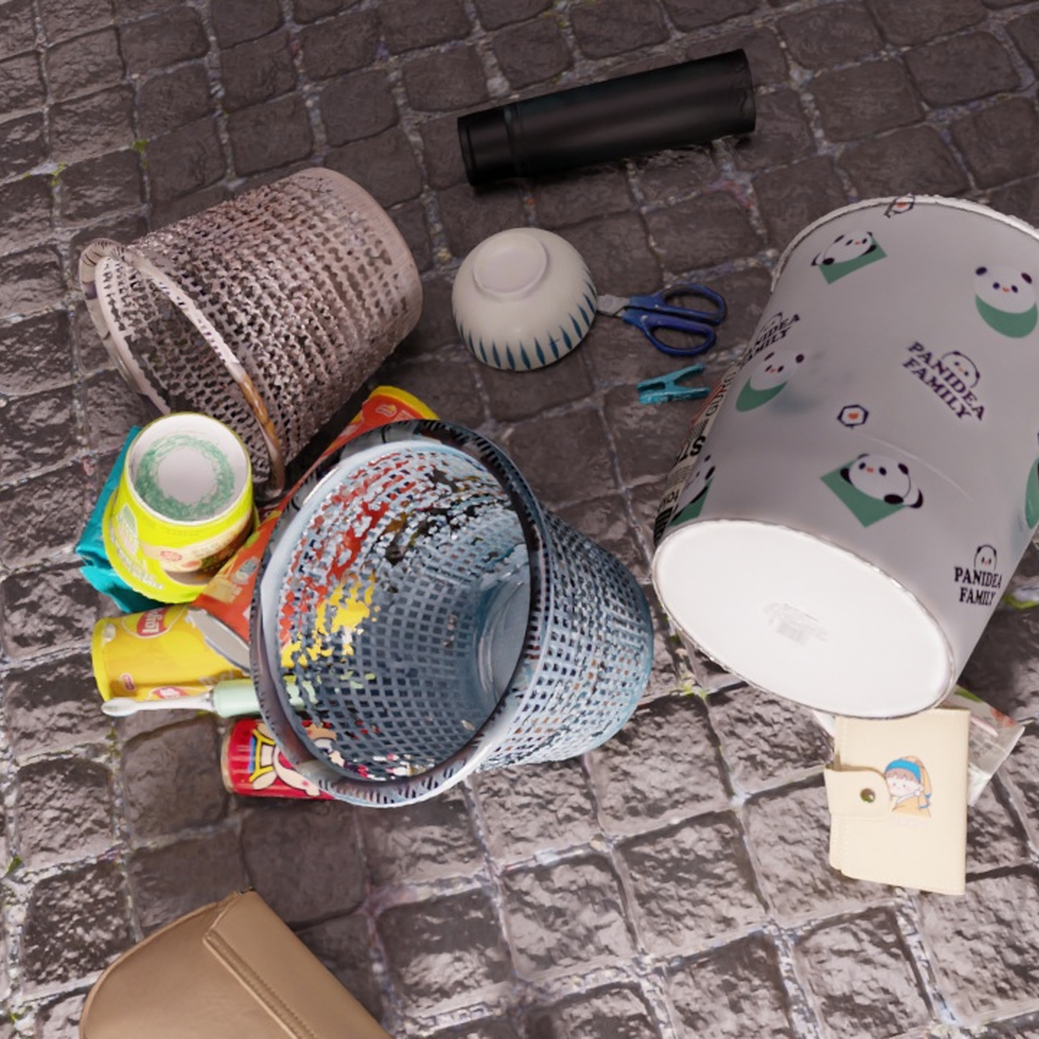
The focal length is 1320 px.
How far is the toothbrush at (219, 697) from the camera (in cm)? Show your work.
Edges: (102, 709), (300, 691)
Real size across the view: about 13.9 cm
Size in pixels = sqrt((300 - 102)^2 + (709 - 691)^2) = 199 px
Depth = focal length * real size / size in pixels = 1320 * 13.9 / 199 = 92.2 cm
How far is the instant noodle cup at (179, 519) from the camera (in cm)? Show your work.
Edges: (182, 412), (181, 602)
Real size across the view: about 12.9 cm
Size in pixels = sqrt((182 - 181)^2 + (602 - 412)^2) = 190 px
Depth = focal length * real size / size in pixels = 1320 * 12.9 / 190 = 89.6 cm
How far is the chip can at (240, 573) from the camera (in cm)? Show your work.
Edges: (404, 390), (210, 648)
Real size across the view: about 22.2 cm
Size in pixels = sqrt((404 - 210)^2 + (648 - 390)^2) = 323 px
Depth = focal length * real size / size in pixels = 1320 * 22.2 / 323 = 90.7 cm
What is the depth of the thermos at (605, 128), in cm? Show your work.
Edges: (461, 156), (754, 90)
Real size across the view: about 25.4 cm
Size in pixels = sqrt((754 - 461)^2 + (156 - 90)^2) = 300 px
Depth = focal length * real size / size in pixels = 1320 * 25.4 / 300 = 111.8 cm
